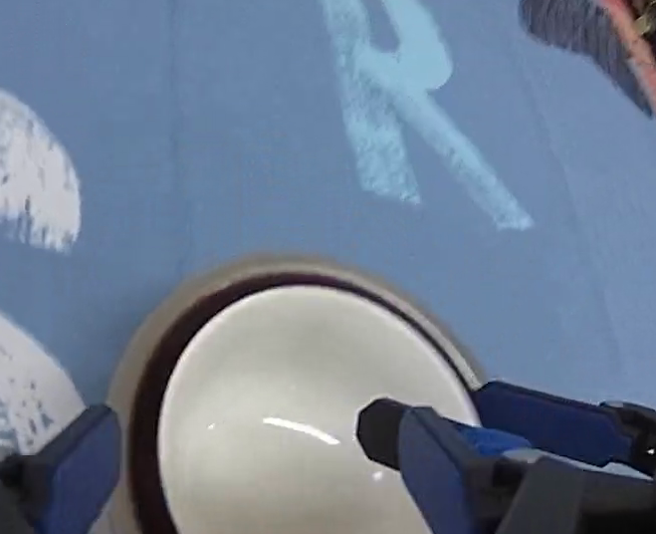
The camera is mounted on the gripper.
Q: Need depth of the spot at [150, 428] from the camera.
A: About 18.7 centimeters.
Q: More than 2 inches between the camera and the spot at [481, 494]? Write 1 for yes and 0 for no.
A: 1
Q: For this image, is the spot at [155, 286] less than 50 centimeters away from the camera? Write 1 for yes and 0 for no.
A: 1
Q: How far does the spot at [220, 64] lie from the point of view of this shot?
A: About 34.5 centimeters.
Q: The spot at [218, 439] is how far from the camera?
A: About 22.8 centimeters from the camera.
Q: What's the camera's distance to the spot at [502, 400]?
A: About 24.3 centimeters from the camera.
